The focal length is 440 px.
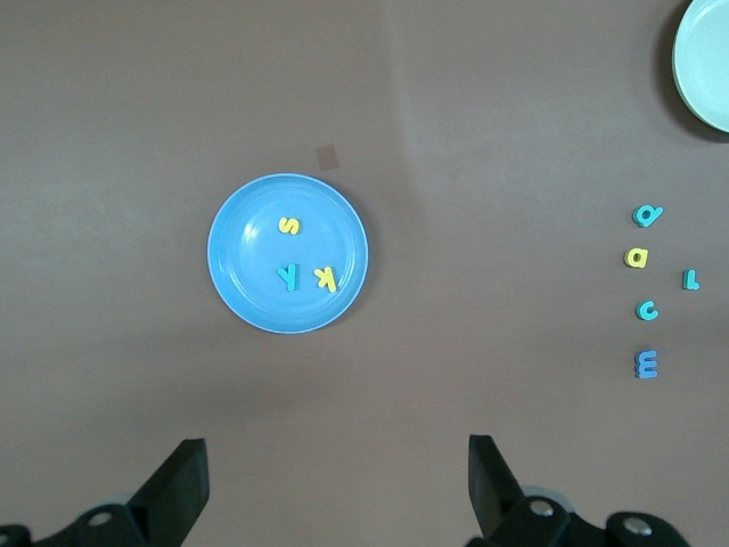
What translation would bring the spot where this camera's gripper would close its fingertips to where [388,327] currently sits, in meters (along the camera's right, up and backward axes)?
(0.038, -0.002, -0.415)

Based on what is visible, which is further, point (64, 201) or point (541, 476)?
point (541, 476)

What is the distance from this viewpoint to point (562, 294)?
576 millimetres

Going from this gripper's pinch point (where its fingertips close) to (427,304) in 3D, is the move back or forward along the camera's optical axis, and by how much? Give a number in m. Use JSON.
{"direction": "forward", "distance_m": 0.412}

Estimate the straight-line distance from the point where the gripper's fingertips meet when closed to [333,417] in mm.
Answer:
447

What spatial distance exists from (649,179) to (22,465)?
91.5 centimetres

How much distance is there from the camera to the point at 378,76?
1.788ft

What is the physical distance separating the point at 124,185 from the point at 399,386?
17.31 inches

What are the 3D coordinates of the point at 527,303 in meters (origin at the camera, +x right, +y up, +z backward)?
(0.209, -0.033, -0.577)

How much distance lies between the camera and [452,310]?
0.577 m

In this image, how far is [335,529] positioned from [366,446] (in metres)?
0.130

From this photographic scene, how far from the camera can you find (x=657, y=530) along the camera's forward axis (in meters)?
0.092

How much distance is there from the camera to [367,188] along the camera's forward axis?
1.838 feet

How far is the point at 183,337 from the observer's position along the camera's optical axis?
1.901 ft

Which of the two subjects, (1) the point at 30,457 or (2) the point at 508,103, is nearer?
(2) the point at 508,103

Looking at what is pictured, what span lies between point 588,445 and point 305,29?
2.151 ft

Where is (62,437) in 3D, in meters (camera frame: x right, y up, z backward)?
(-0.415, -0.215, -0.593)

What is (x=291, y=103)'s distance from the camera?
548 millimetres

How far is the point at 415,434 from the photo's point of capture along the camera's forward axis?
595 millimetres

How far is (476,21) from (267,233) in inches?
14.50

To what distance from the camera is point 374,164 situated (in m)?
0.557

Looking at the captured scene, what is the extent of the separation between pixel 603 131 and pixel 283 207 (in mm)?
415

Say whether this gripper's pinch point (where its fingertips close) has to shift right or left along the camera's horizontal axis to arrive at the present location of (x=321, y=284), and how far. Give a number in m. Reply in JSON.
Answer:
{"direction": "left", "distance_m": 0.049}

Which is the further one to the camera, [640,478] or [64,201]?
[640,478]

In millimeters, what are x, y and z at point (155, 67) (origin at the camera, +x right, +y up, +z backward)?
(-263, 261, -542)
